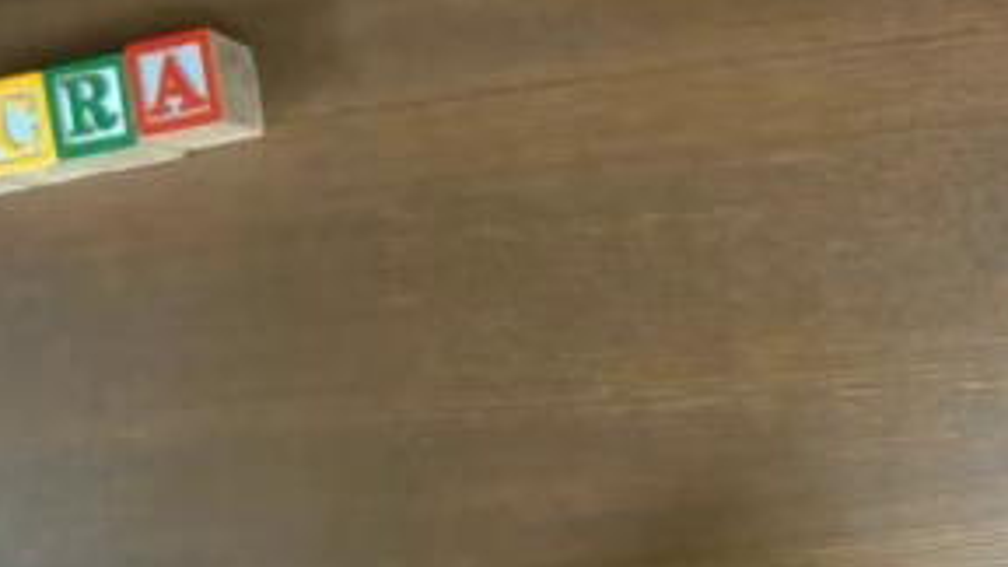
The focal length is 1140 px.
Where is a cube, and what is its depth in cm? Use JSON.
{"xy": [92, 110], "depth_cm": 36.8}
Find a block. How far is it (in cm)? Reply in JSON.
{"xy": [194, 75], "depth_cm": 36.1}
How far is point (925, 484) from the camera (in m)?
0.36
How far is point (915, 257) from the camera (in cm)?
35.7
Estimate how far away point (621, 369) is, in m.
0.38
